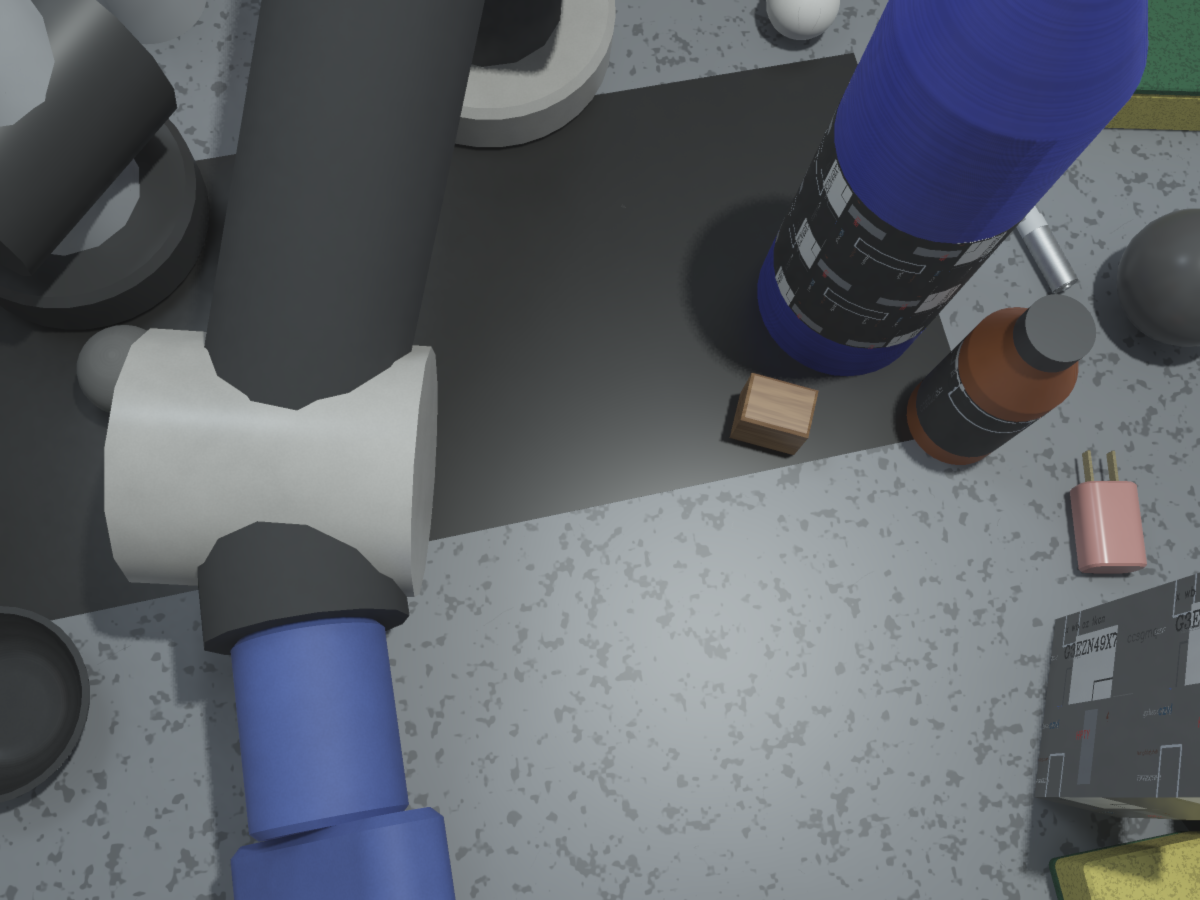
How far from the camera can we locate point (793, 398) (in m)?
0.577

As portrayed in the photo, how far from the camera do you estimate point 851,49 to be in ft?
2.207

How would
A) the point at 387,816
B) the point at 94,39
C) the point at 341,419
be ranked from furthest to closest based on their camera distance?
1. the point at 94,39
2. the point at 341,419
3. the point at 387,816

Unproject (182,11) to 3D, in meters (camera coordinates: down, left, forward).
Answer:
(-0.230, 0.219, 0.632)

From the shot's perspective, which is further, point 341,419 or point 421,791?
point 421,791

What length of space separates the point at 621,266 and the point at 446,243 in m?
0.091

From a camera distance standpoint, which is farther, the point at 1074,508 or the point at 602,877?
the point at 1074,508

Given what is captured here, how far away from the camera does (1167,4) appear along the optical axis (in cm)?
64.7

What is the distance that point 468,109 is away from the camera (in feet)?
1.988

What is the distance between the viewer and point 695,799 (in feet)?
1.820

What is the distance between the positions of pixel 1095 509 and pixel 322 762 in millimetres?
383

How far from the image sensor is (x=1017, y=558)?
0.598 m

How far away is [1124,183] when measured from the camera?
2.170ft

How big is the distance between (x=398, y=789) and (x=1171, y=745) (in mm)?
292

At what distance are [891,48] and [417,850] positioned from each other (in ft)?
1.043

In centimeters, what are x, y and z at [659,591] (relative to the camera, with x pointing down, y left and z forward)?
(6.8, -2.9, 58.0)

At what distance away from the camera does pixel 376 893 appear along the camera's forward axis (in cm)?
40.5
